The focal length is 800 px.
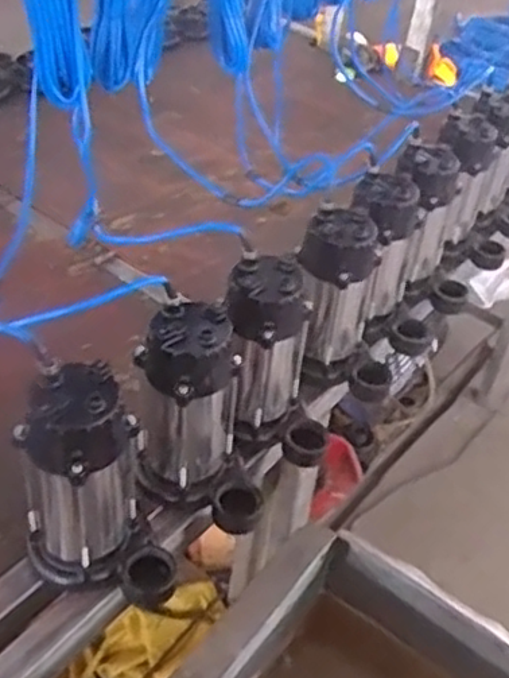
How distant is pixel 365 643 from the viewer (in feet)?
3.327

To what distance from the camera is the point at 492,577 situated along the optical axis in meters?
1.809

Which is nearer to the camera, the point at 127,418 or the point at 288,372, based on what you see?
the point at 127,418

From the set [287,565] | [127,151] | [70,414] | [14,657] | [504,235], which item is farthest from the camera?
[127,151]

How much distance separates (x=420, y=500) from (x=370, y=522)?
0.465 feet

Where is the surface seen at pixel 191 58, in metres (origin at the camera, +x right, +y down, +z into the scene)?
(-0.144, -0.646, 1.790)

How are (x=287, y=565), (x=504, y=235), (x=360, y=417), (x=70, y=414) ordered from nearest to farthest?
1. (x=70, y=414)
2. (x=287, y=565)
3. (x=504, y=235)
4. (x=360, y=417)

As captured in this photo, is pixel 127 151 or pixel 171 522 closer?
pixel 171 522

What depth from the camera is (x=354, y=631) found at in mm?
1021

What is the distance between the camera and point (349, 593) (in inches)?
40.72

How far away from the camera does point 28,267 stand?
1.240 m

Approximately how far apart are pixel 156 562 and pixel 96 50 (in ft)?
1.946

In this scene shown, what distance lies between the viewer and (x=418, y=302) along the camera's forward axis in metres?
1.230

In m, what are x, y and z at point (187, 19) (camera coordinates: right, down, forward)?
(-0.167, -0.799, 1.936)

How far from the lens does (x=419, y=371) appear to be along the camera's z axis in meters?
2.050

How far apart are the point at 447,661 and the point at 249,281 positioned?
1.676ft

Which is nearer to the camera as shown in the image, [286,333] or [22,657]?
[22,657]

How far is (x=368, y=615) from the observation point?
3.351ft

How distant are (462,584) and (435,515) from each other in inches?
6.48

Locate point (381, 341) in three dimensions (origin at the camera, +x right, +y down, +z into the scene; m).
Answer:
(0.188, 0.003, 1.181)

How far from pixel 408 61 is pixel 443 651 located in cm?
137.1

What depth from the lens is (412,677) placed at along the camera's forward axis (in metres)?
0.985

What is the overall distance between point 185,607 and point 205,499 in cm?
63.5
